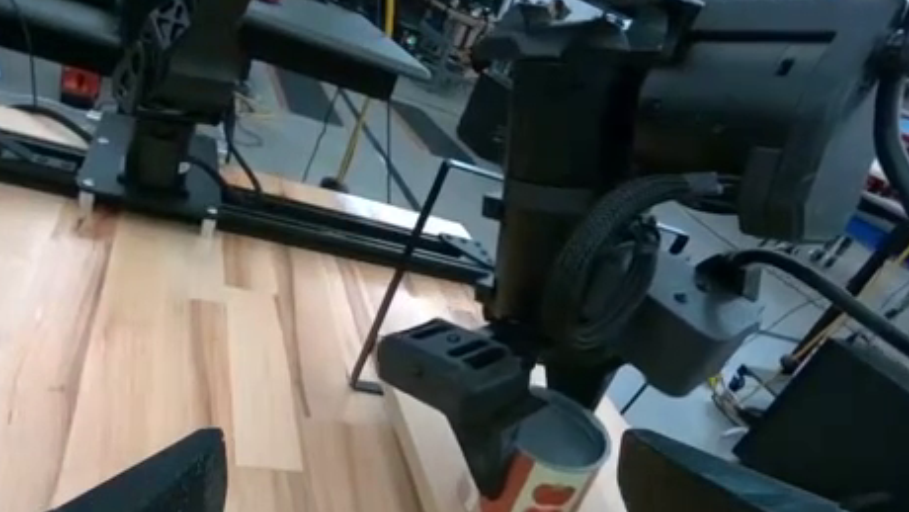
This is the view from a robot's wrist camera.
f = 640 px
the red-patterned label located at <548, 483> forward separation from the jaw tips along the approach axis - 17.1 cm
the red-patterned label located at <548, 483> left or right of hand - Right
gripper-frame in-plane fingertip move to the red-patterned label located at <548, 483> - Right by 7.4 cm, then down by 11.8 cm
